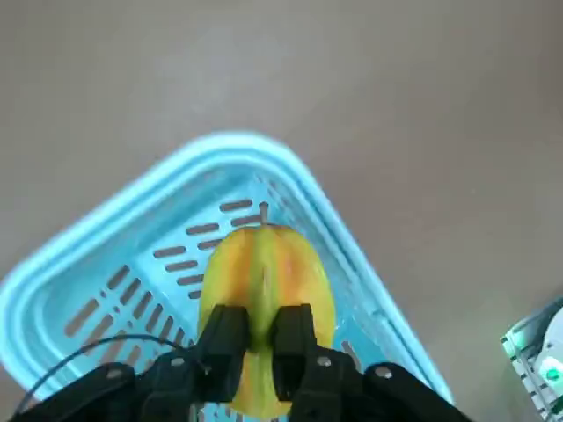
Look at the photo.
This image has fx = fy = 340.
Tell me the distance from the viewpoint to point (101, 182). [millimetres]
368
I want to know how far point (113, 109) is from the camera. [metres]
0.355
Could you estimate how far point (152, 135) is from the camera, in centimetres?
36.6
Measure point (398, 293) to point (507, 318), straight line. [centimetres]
18.1
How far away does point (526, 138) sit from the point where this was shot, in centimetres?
43.2
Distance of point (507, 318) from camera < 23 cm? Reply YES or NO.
NO.
